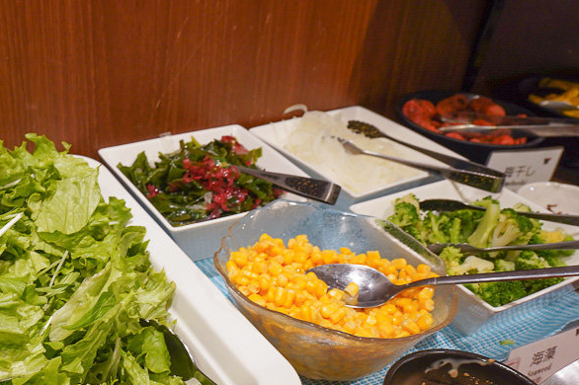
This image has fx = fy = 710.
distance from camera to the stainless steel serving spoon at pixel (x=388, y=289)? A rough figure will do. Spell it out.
Five hundred five millimetres
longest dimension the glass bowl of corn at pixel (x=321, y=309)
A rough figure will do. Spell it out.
One hundred sixty-seven millimetres
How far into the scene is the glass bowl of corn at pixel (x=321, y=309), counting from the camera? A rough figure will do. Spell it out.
Four hundred eighty-one millimetres
